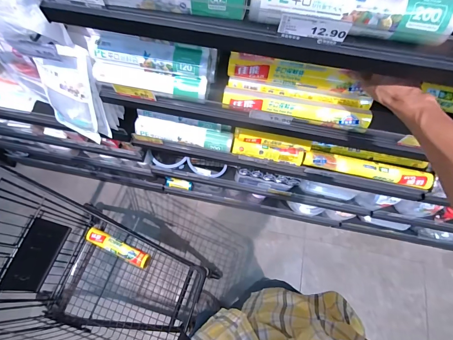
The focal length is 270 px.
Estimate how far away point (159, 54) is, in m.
0.524
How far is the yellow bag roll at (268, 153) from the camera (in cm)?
77.5
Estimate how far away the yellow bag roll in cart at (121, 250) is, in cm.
100.9
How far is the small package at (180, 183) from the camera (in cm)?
136.2
